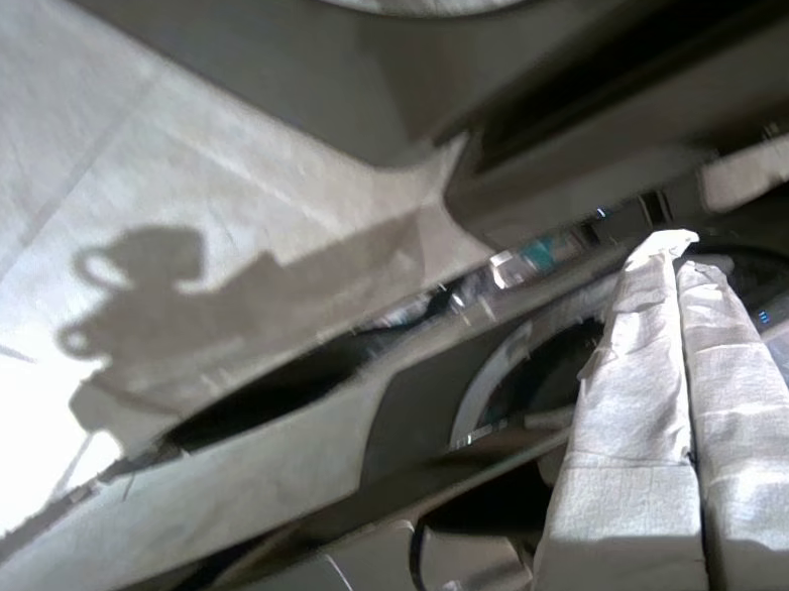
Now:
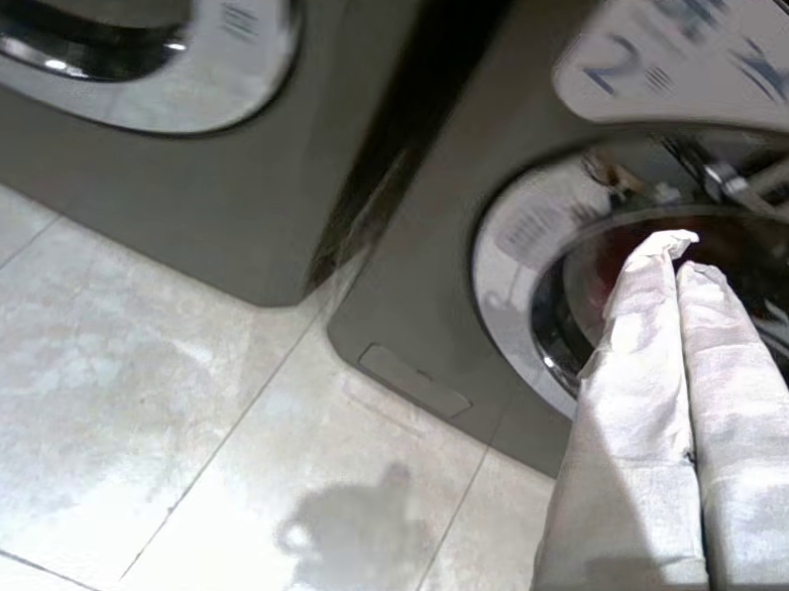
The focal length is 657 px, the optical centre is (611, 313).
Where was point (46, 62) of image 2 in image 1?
out of view
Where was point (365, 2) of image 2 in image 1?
out of view
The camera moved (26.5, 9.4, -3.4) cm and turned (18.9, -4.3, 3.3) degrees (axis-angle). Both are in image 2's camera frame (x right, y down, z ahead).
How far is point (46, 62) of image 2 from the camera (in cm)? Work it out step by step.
In image 1: out of view, so can't triangulate
Depth ~ 56.7 cm
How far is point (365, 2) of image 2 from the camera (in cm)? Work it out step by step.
In image 1: out of view, so can't triangulate
Depth ~ 43.1 cm
